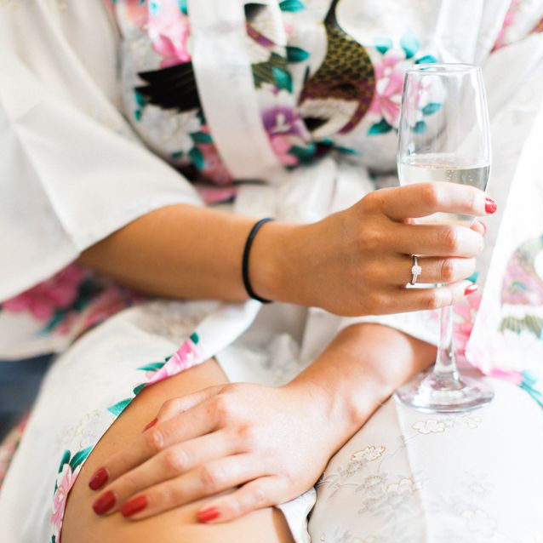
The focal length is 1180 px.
1. What's the minimum gripper opening that fits around the champagne flute?
Something like 4.9 centimeters.
2. How long is the champagne flute at its longest point?
Roughly 20.8 centimeters at its longest.
3. How far does the black hair tie extend at its longest?
Roughly 5.4 centimeters at its longest.
4. Work out how far the black hair tie is from the camera's viewpoint.
85.1 centimeters from the camera.
5. how far away is the champagne flute from the camera in this shot
70.9 centimeters, roughly.
